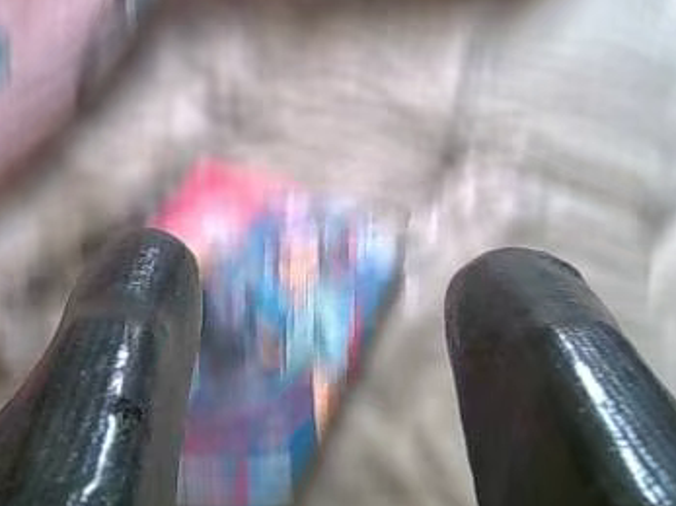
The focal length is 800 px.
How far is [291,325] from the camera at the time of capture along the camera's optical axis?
1.449ft

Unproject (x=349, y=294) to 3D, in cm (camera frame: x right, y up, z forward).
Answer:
(0.5, -2.5, 46.0)

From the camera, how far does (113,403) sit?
62 mm

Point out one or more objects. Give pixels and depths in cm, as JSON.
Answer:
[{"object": "magazine", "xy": [273, 341], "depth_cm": 43.3}]

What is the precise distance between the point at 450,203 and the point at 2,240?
29.2cm

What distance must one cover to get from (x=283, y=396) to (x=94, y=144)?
235mm

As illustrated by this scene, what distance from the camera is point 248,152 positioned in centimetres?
54.9

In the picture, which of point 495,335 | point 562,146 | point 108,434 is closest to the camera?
point 108,434

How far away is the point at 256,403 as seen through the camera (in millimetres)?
404

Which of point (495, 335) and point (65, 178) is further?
point (65, 178)

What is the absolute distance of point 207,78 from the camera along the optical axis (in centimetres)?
59.0

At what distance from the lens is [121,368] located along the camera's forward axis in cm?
6.6

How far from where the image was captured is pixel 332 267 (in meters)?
0.475

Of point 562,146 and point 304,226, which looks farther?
point 562,146

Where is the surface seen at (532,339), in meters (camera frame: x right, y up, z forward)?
(0.019, -0.008, 0.078)

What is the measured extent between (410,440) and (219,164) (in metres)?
0.230

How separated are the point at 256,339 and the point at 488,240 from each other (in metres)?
0.176

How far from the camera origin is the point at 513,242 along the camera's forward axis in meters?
0.521
